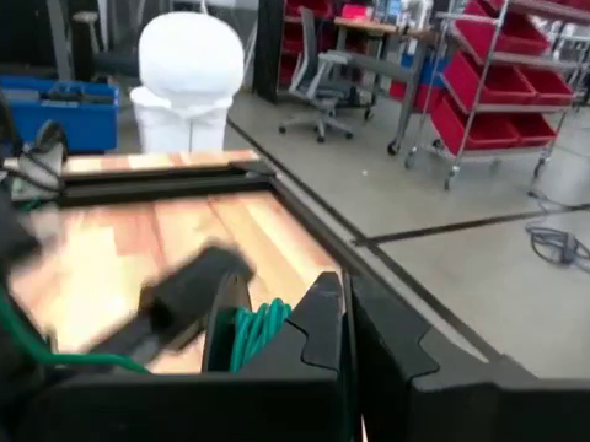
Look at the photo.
<question>If I'm looking through this camera, how far away is point (438,129)?</question>
<answer>approximately 299 centimetres</answer>
<question>Identify whichever of point (563,46) and point (425,208) lies farther from the camera.</question>
<answer>point (563,46)</answer>
<question>So how far away from us is point (525,201) in this picture?</question>
<answer>approximately 282 centimetres</answer>
<question>how far apart point (525,201) and point (150,98)</question>
<answer>approximately 258 centimetres</answer>
